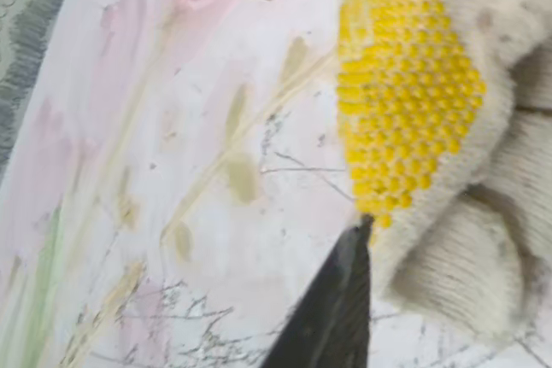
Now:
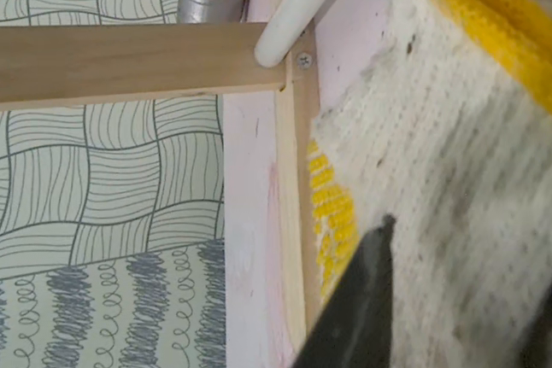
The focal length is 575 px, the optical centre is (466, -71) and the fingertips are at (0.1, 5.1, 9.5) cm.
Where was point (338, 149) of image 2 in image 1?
out of view
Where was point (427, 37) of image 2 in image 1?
out of view
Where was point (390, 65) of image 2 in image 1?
out of view
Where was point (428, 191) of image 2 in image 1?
out of view
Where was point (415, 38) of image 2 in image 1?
out of view
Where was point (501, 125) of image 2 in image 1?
out of view
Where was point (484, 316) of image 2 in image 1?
[547, 5]
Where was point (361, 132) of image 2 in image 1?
out of view
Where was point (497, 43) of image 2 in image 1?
out of view
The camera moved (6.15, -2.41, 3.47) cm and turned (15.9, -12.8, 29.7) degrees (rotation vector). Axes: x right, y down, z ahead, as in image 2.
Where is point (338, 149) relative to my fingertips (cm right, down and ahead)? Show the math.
In image 1: out of view, so can't triangulate
Depth by eye ≈ 13.7 cm
Right of the camera ≈ -3.0 cm
Down from the camera ≈ 4.9 cm
From the fingertips = (right, down, depth) - fingertips = (-3.0, 4.9, 13.7) - (0.1, 5.1, 9.5) = (-3.1, -0.2, 4.2) cm
Would closing now pinch that exact spot? no
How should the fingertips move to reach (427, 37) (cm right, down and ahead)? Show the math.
In image 1: out of view, so can't triangulate
Depth by eye ≈ 11.2 cm
Right of the camera = (x - centre x) · depth / focal length = (427 - 466) · 11.2 / 575 = -0.8 cm
Down from the camera = (y - centre y) · depth / focal length = (37 - (-71)) · 11.2 / 575 = 2.1 cm
From the fingertips = (right, down, depth) - fingertips = (-0.8, 2.1, 11.2) - (0.1, 5.1, 9.5) = (-0.9, -3.0, 1.7) cm
Would closing now pinch that exact spot? no
